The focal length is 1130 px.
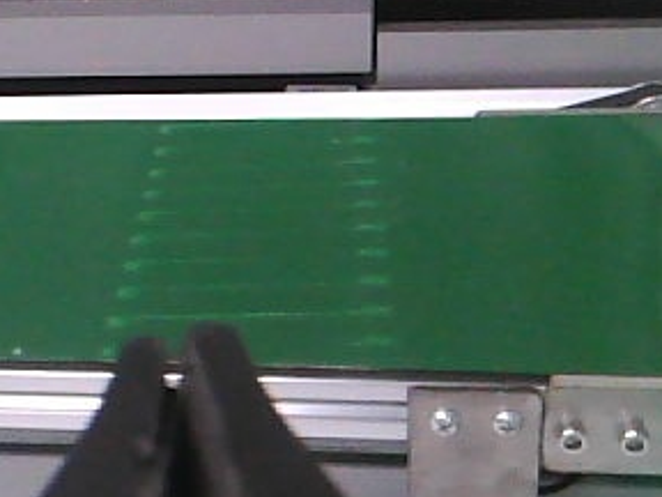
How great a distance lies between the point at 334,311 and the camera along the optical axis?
330 mm

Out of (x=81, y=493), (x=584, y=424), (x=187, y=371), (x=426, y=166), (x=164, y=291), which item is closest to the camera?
(x=81, y=493)

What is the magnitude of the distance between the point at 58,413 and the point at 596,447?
140mm

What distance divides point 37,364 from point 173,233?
0.242 ft

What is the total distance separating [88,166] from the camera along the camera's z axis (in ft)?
1.320

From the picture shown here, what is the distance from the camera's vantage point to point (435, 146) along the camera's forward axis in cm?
41.5

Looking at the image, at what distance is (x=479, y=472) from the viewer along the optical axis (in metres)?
0.317

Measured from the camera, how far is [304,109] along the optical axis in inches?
23.19

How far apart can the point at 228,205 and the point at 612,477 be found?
0.459 feet

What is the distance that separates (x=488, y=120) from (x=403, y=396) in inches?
6.07

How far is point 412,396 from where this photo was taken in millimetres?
307

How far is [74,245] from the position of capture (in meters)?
0.360

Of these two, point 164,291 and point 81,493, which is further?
point 164,291

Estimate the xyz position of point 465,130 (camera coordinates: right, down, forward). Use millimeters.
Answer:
(49, -44, 426)

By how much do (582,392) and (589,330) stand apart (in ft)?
0.084

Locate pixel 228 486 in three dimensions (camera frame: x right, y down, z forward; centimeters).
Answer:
(-0.8, 1.7, 8.6)

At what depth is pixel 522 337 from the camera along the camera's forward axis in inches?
12.61

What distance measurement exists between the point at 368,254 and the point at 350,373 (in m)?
0.056

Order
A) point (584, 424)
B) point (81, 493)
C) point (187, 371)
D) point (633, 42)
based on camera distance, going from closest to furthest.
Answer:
point (81, 493) → point (187, 371) → point (584, 424) → point (633, 42)

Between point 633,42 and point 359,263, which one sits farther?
point 633,42

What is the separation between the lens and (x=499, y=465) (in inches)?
12.40

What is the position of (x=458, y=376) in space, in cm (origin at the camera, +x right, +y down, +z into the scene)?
(3.2, 3.2, 30.8)

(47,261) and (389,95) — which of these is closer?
(47,261)
